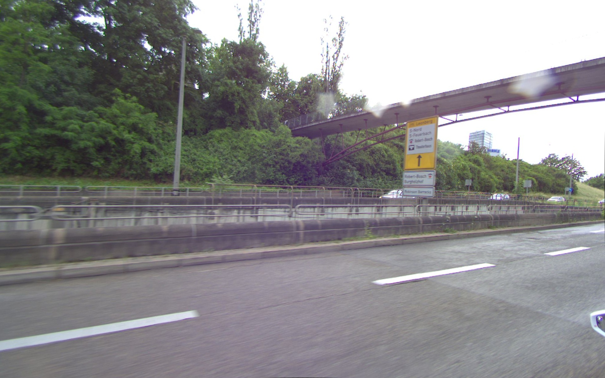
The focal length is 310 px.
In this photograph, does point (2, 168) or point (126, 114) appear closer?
point (2, 168)

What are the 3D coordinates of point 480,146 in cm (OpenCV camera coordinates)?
(3756, -914, 6628)

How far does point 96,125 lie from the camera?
887 inches

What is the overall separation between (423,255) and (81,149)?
23.5m

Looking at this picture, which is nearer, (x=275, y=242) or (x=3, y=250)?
(x=3, y=250)

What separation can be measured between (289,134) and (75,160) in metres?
17.2

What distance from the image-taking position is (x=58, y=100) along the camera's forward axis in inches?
855

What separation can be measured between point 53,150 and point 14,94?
12.1ft

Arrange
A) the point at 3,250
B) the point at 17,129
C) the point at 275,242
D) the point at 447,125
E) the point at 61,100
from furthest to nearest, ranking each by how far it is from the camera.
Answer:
the point at 61,100 → the point at 17,129 → the point at 447,125 → the point at 275,242 → the point at 3,250

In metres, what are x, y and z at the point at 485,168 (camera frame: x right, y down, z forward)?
(35.31, -4.31, 60.60)

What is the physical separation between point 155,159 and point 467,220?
21.7m

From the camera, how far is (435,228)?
1184 centimetres

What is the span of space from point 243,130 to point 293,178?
22.1 feet

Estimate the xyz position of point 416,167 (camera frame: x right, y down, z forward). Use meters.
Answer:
(4.46, -0.93, 12.35)

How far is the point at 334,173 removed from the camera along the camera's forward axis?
33983 mm

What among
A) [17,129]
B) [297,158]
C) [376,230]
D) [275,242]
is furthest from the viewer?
[297,158]

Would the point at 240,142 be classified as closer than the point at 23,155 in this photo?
No

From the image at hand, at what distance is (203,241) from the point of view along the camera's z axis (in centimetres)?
706

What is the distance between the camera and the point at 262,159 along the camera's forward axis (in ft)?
94.3

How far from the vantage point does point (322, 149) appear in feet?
124

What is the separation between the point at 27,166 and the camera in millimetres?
20192

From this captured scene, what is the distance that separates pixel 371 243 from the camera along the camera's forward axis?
30.3 ft

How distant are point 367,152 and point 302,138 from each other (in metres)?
9.38
